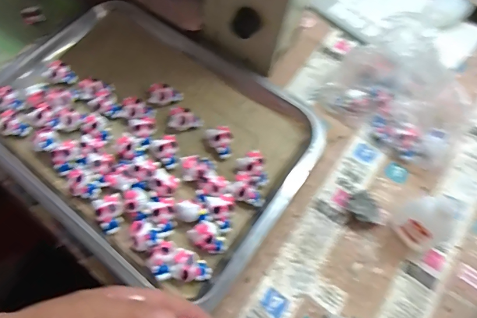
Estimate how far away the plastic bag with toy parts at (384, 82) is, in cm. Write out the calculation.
Endpoints: (346, 54), (462, 132)
True size: about 15.3 cm
Size in the image = sqrt((462 - 346)^2 + (132 - 54)^2) = 140 px
Focal length: about 380 px
Depth = focal length * true size / size in the image = 380 * 15.3 / 140 = 41.5 cm
